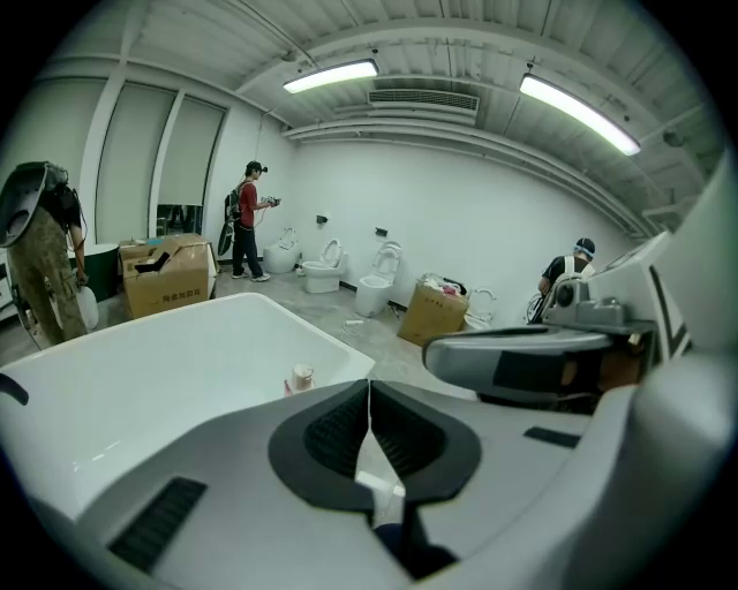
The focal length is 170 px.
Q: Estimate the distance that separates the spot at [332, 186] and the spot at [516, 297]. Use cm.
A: about 347cm
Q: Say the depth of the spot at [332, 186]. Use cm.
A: about 278cm
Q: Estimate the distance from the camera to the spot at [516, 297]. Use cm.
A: about 207cm
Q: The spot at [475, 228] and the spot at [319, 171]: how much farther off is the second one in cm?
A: about 70cm
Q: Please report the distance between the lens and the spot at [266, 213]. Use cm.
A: about 302cm
